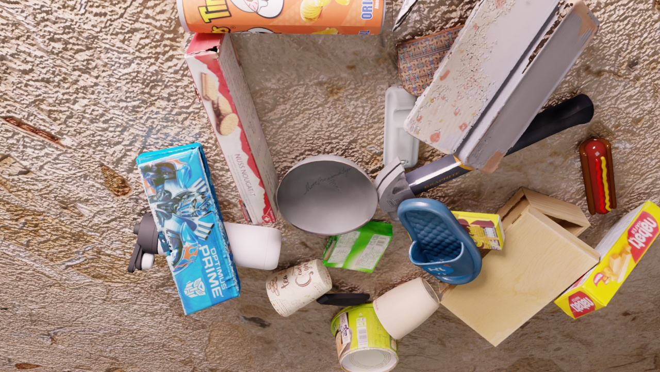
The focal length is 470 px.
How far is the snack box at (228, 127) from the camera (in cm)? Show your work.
Edge pixels: (202, 33), (271, 223)
True span parallel to the image plane ≈ 26.3 cm
Span in pixels = √((271 - 202)² + (223 - 33)²) = 202 px
Distance = focal length · true span / span in pixels = 470 · 26.3 / 202 = 61.2 cm
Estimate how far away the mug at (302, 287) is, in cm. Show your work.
Edge pixels: (269, 300), (328, 270)
True span parallel to the image plane ≈ 12.0 cm
Span in pixels = √((328 - 269)² + (300 - 270)²) = 66 px
Distance = focal length · true span / span in pixels = 470 · 12.0 / 66 = 85.5 cm
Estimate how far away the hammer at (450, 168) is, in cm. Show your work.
Edge pixels: (378, 202), (586, 95)
True span parallel to the image plane ≈ 33.0 cm
Span in pixels = √((586 - 378)² + (202 - 95)²) = 234 px
Distance = focal length · true span / span in pixels = 470 · 33.0 / 234 = 66.3 cm
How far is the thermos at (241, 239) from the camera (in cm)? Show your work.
Edge pixels: (134, 245), (281, 243)
True span parallel to the image plane ≈ 23.6 cm
Span in pixels = √((281 - 134)² + (245 - 243)²) = 147 px
Distance = focal length · true span / span in pixels = 470 · 23.6 / 147 = 75.5 cm
